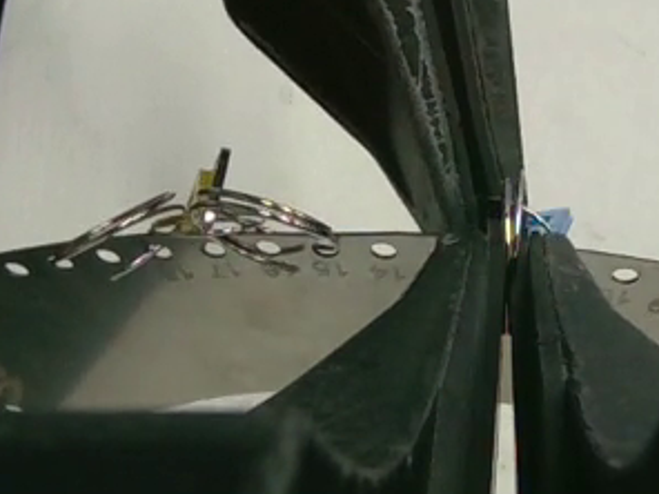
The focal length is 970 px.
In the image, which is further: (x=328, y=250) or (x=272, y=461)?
(x=328, y=250)

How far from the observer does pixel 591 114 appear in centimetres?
59.6

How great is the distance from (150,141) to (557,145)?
0.786 ft

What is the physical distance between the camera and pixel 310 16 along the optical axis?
6.74 inches

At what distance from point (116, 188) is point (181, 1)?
0.118 m

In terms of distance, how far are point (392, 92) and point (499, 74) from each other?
1.7 centimetres

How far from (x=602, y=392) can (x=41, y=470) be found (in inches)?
2.21

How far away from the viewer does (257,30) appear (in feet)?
0.597

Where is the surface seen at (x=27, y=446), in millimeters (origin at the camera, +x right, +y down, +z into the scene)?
(-10, 7, 37)

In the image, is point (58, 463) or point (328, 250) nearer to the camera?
point (58, 463)

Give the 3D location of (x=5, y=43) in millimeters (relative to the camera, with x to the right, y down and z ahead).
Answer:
(-148, -96, 480)

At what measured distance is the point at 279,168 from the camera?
1.644 feet

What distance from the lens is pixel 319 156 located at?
512 mm

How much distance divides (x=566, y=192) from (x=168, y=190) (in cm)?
23.1

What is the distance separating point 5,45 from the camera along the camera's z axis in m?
0.479

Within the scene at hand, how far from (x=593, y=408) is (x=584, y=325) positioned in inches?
0.97

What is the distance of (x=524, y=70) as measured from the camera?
591mm

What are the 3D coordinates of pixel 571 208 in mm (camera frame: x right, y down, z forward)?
(142, -22, 557)

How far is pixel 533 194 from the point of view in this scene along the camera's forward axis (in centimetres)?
55.2

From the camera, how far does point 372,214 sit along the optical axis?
508mm
